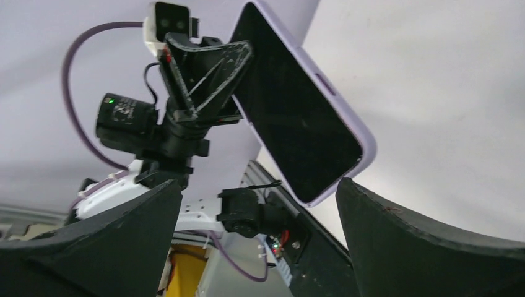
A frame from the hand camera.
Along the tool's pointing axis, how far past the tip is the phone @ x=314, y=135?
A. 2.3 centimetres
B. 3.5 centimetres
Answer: B.
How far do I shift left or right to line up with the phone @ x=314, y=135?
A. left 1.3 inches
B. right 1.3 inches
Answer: B.
